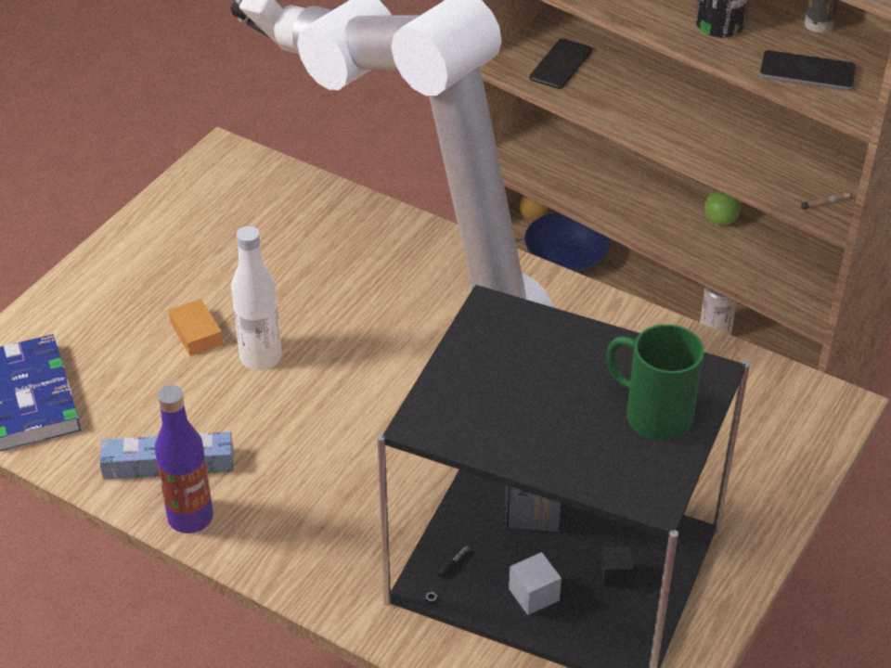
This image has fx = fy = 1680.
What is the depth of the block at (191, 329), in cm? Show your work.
Real size ~ 5.6 cm
Opposite edges: (179, 336), (212, 317)
Size in pixels = sqrt((212 - 179)**2 + (336 - 317)**2) = 38 px
Distance = focal length * real size / size in pixels = 1680 * 5.6 / 38 = 247.6 cm
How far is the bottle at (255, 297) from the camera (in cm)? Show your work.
Real size ~ 5.8 cm
Opposite edges: (233, 300), (276, 296)
Size in pixels = sqrt((276 - 233)**2 + (300 - 296)**2) = 43 px
Distance = focal length * real size / size in pixels = 1680 * 5.8 / 43 = 226.6 cm
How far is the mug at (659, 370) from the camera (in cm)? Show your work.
Real size ~ 12.8 cm
Opposite edges: (646, 328), (681, 436)
Size in pixels = sqrt((681 - 646)**2 + (436 - 328)**2) = 114 px
Distance = focal length * real size / size in pixels = 1680 * 12.8 / 114 = 188.6 cm
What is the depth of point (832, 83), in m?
2.831
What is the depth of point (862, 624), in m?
3.208
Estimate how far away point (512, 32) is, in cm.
334.9
